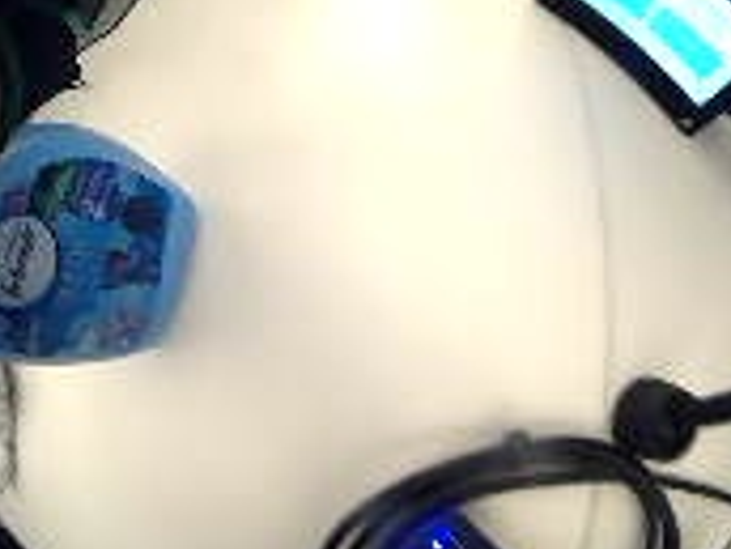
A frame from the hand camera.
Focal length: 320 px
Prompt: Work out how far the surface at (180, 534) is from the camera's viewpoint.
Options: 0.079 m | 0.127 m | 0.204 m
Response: 0.127 m

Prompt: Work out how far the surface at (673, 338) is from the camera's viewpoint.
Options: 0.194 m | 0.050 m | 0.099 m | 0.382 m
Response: 0.099 m

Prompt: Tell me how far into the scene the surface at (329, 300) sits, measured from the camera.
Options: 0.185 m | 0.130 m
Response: 0.130 m

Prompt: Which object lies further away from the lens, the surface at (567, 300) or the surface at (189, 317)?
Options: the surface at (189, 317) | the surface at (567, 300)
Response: the surface at (189, 317)

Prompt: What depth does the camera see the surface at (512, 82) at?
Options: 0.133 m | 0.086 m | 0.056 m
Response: 0.133 m

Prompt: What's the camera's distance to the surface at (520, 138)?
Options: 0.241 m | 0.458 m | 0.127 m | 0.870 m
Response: 0.127 m

